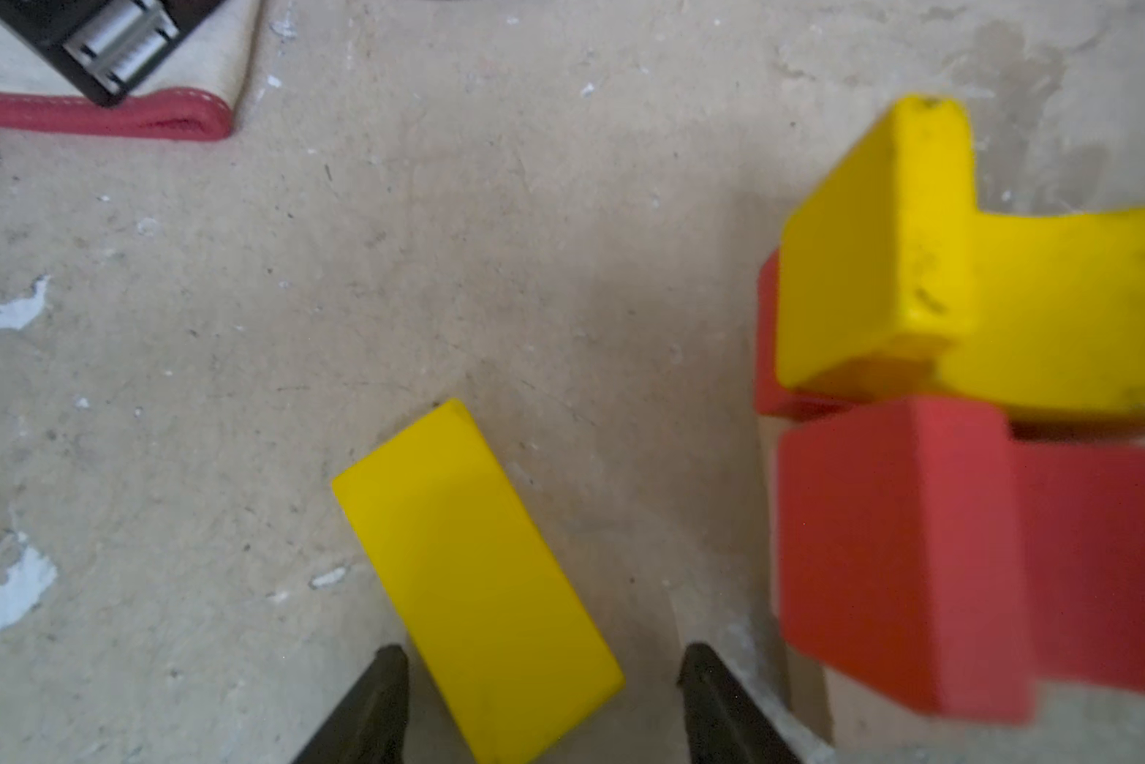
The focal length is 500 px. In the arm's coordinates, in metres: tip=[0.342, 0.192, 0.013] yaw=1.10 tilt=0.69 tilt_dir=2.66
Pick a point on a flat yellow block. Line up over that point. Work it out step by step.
Flat yellow block: at (477, 589)
Going straight down, the gripper lands at: (536, 676)
Gap right in the picture: about -0.010 m
Gap up in the picture: about 0.016 m
Picture right, in the arm's axes = (cos(yaw), sin(yaw)) = (cos(1.10), sin(1.10)) = (0.454, 0.891)
Picture up, in the arm's axes = (-sin(yaw), cos(yaw)) = (-0.891, 0.454)
Move = gap right * picture right + gap up * picture up = -0.010 * (0.454, 0.891) + 0.016 * (-0.891, 0.454) = (-0.019, -0.002) m
New position = tip + move = (0.342, 0.192) + (-0.019, -0.002) = (0.323, 0.190) m
Length of the move = sqrt((-0.019)^2 + (-0.002)^2) = 0.019 m
Lined up before moving (within 0.02 m)? 0.019 < 0.02, so yes
